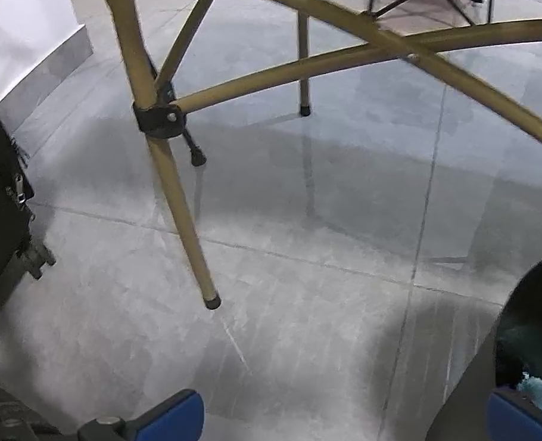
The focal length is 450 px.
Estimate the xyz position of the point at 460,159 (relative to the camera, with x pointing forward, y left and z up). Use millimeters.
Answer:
(711, -319, 112)

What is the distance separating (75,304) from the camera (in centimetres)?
60.9

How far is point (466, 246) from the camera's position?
59.4cm

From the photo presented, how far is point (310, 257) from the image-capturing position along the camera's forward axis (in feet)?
2.00

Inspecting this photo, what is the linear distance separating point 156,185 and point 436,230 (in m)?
0.46

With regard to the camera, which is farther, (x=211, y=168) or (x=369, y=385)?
(x=211, y=168)

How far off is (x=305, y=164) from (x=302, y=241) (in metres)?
0.16

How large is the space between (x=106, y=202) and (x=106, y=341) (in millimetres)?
266

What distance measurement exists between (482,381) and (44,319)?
0.60 m

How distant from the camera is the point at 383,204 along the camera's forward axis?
65.9cm

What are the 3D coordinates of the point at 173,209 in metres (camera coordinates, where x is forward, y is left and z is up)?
(0.434, 0.097, 0.012)

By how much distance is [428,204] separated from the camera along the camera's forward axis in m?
0.65

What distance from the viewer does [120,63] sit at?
1.07 meters

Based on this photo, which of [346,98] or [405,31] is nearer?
[346,98]

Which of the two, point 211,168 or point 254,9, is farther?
point 254,9

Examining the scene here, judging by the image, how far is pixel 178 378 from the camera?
1.701ft

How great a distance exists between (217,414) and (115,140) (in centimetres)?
58.8

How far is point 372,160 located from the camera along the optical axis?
72.5cm

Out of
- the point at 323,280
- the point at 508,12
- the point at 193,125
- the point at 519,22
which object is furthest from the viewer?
the point at 508,12

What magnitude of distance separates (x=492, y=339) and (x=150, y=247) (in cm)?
53.4

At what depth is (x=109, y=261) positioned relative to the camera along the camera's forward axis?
25.69 inches

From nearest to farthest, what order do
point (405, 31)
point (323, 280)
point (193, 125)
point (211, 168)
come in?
point (323, 280)
point (211, 168)
point (193, 125)
point (405, 31)

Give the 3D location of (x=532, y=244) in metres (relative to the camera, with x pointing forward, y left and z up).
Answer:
(0.583, -0.389, -0.026)
